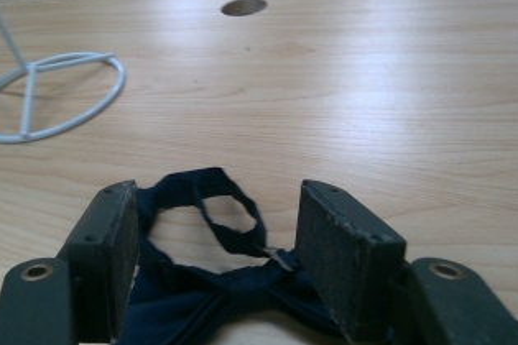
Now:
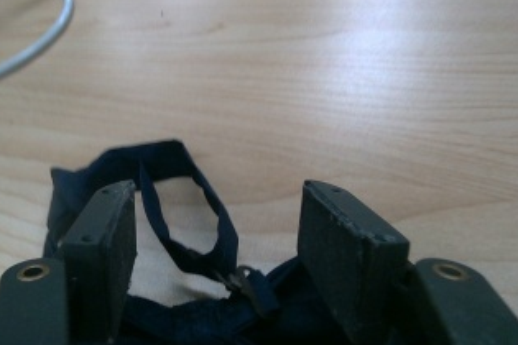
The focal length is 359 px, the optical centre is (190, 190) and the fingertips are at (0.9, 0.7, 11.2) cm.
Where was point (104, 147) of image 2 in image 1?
[160, 176]
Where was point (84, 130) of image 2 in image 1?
[143, 165]
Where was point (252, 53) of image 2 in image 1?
[267, 109]
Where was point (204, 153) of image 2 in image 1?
[236, 179]
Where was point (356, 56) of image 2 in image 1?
[345, 110]
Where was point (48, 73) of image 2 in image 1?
[110, 124]
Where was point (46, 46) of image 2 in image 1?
[107, 105]
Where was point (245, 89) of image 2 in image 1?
[264, 134]
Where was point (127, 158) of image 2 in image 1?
[182, 180]
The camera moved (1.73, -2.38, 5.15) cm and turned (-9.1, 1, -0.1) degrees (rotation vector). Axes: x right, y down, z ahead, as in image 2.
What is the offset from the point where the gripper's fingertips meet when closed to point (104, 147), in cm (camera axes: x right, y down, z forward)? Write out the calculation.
In image 1: (160, 176)
Lens distortion: small
Corrected for the turn = (160, 176) rotated by (9.1, -1, 0.1) degrees = (153, 118)
Shift in x = 153 - 104 = 49 px
Pixels from centre = 153 - 190 = -37 px
Depth = (focal length * move right - pixels from centre * move ahead) / shift = (359 * 1.73 - (-37) * 5.15) / 49 = (621.07 - (-190.55)) / 49 = 811.62 / 49 = 16.6 cm
Right of the camera = (x - centre x) * depth / focal length = (104 - 190) * 16.6 / 359 = -4.0 cm
Down from the camera = (y - centre y) * depth / focal length = (147 - 190) * 16.6 / 359 = -2.0 cm
Offset = (right, down, depth) - fingertips = (-4.0, -2.0, 16.6) - (0.9, 0.7, 11.2) = (-4.9, -2.7, 5.4) cm
Would closing now pinch that exact spot? no
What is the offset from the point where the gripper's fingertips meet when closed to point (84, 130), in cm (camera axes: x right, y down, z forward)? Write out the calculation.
In image 1: (143, 165)
Lens distortion: small
Corrected for the turn = (143, 165) rotated by (9.1, -1, 0.1) degrees = (135, 106)
Shift in x = 135 - 84 = 51 px
Pixels from centre = 135 - 190 = -55 px
Depth = (focal length * move right - pixels from centre * move ahead) / shift = (359 * 1.73 - (-55) * 5.15) / 51 = (621.07 - (-283.25)) / 51 = 904.32 / 51 = 17.7 cm
Right of the camera = (x - centre x) * depth / focal length = (84 - 190) * 17.7 / 359 = -5.2 cm
Down from the camera = (y - centre y) * depth / focal length = (130 - 190) * 17.7 / 359 = -3.0 cm
Offset = (right, down, depth) - fingertips = (-5.2, -3.0, 17.7) - (0.9, 0.7, 11.2) = (-6.1, -3.7, 6.5) cm
Would closing now pinch that exact spot? no
